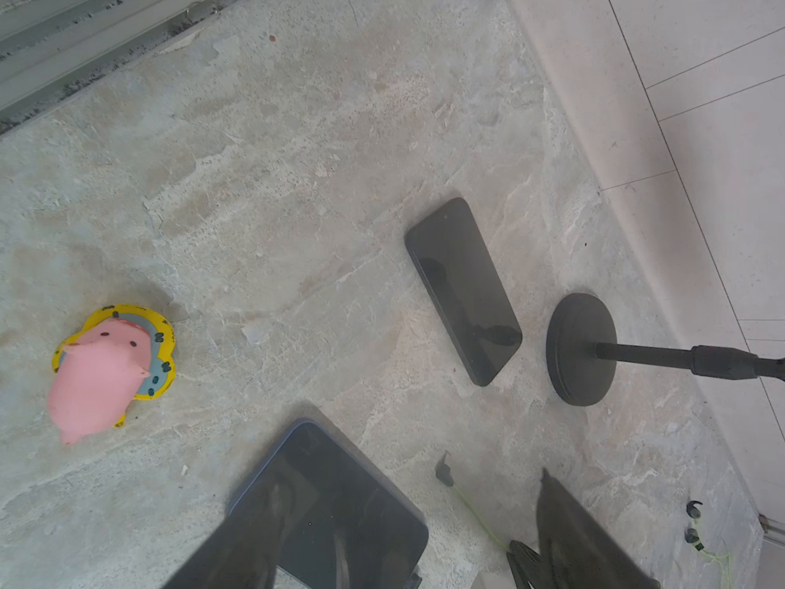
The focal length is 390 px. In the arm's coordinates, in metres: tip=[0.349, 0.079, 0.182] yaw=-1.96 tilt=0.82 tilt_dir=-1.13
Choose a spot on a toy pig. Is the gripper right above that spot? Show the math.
Toy pig: at (107, 358)
Going straight down, the gripper lands at: (250, 383)
Gap right in the picture: about -0.066 m
Gap up in the picture: about 0.022 m
Picture right, in the arm's axes = (cos(yaw), sin(yaw)) = (cos(-1.96), sin(-1.96)) = (-0.379, -0.925)
Picture up, in the arm's axes = (-sin(yaw), cos(yaw)) = (0.925, -0.379)
Move = gap right * picture right + gap up * picture up = -0.066 * (-0.379, -0.925) + 0.022 * (0.925, -0.379) = (0.045, 0.053) m
Goal = tip + move = (0.349, 0.079) + (0.045, 0.053) = (0.394, 0.132) m
Length of the move = sqrt(0.045^2 + 0.053^2) = 0.070 m
Lined up (within 0.02 m)? 0.070 >= 0.02, so no
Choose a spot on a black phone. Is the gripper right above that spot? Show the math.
Black phone: at (445, 243)
Going straight down, the gripper lands at: (250, 383)
Gap right in the picture: about 0.144 m
Gap up in the picture: about 0.091 m
Picture right, in the arm's axes = (cos(yaw), sin(yaw)) = (cos(-1.96), sin(-1.96)) = (-0.379, -0.925)
Picture up, in the arm's axes = (-sin(yaw), cos(yaw)) = (0.925, -0.379)
Move = gap right * picture right + gap up * picture up = 0.144 * (-0.379, -0.925) + 0.091 * (0.925, -0.379) = (0.030, -0.168) m
Goal = tip + move = (0.349, 0.079) + (0.030, -0.168) = (0.379, -0.089) m
Length of the move = sqrt(0.030^2 + (-0.168)^2) = 0.171 m
Lined up (within 0.02 m)? 0.171 >= 0.02, so no
